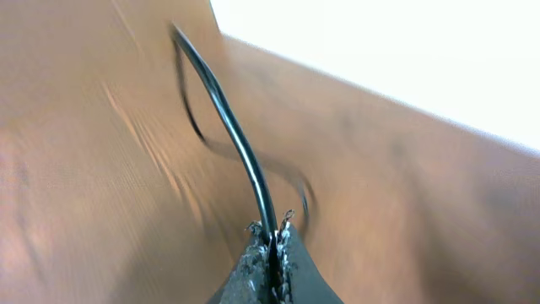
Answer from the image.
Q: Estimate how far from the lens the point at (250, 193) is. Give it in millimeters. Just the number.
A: 359
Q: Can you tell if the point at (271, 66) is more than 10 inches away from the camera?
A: Yes.
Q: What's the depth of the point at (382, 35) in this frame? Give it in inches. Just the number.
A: 15.2
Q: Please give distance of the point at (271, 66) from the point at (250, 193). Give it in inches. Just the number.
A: 12.3
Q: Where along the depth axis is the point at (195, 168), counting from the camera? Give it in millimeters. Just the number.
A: 409
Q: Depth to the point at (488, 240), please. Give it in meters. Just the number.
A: 0.264
